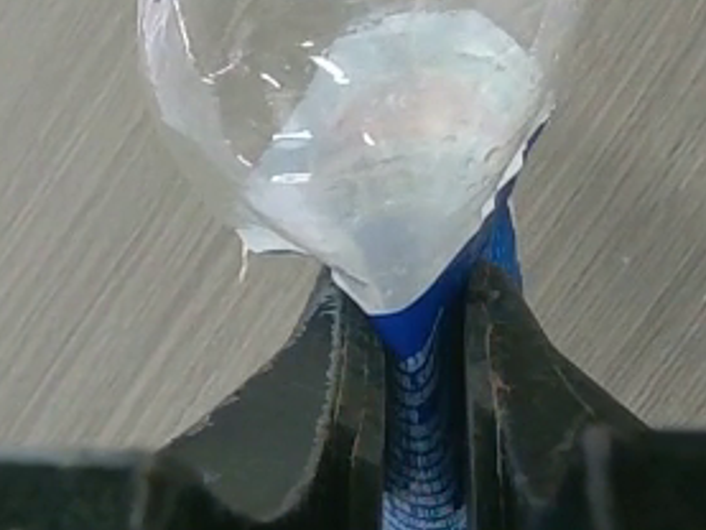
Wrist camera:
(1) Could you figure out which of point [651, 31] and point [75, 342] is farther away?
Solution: I think point [75, 342].
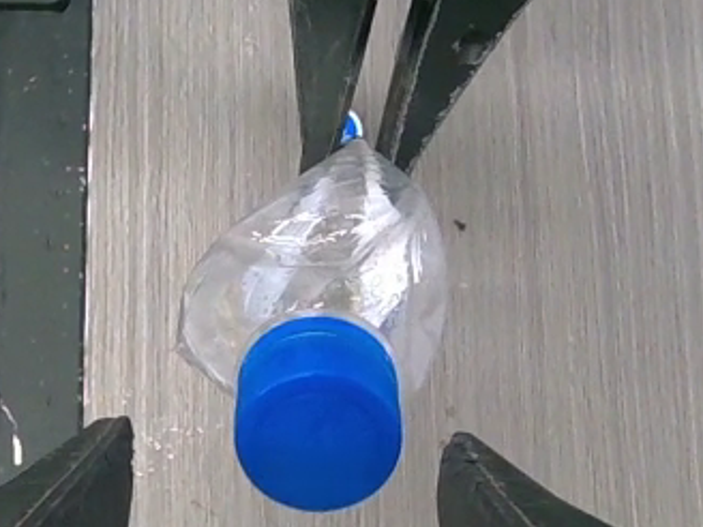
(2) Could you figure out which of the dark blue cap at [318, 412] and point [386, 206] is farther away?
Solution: I think point [386, 206].
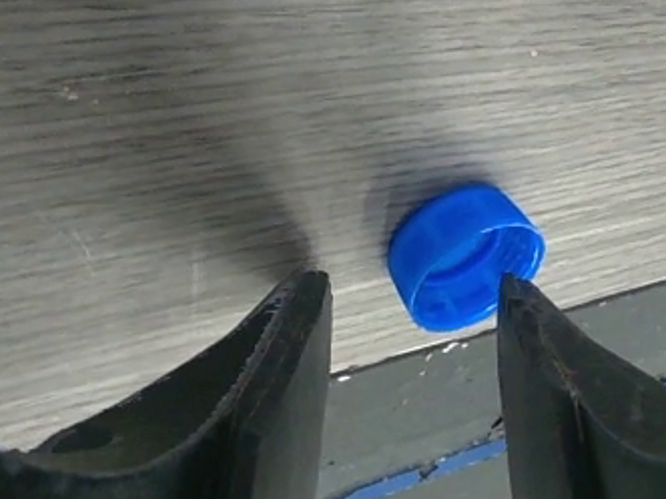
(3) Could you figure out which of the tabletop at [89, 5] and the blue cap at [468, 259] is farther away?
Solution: I think the blue cap.
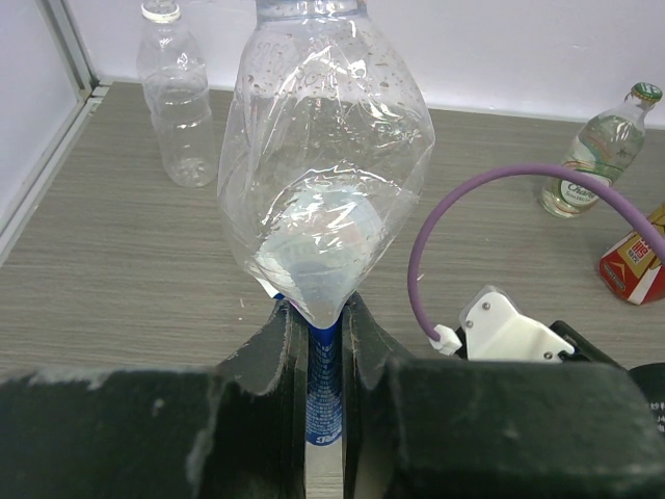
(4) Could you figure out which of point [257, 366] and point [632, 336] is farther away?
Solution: I think point [632, 336].
